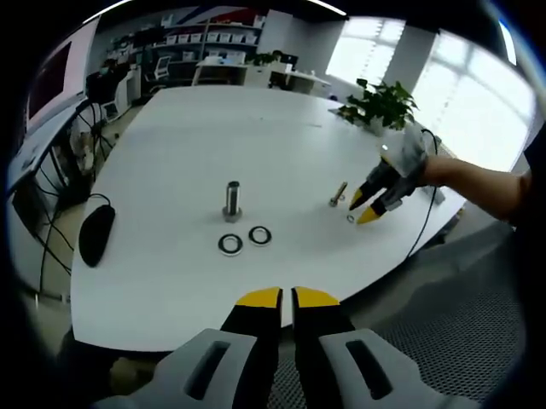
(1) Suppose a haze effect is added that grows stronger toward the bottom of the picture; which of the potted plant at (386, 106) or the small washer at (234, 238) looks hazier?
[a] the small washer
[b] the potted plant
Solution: a
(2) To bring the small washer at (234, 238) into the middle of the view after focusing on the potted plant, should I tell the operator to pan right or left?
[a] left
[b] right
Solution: a
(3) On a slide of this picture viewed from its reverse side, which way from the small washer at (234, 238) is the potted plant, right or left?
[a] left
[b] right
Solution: a
